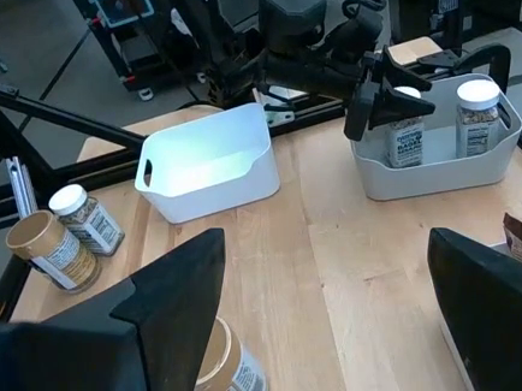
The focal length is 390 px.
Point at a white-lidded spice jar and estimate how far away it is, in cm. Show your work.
Pixel: (84, 217)
Edge pixels: (59, 191), (116, 248)
Apparent size = √((116 − 59)² + (248 − 191)²) = 81 px
Actual size ≈ 11.1 cm
Depth = focal length × actual size / apparent size = 390 × 11.1 / 81 = 53.4 cm
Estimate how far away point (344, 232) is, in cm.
48.7
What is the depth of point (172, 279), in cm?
7.2
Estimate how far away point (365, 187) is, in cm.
50.3
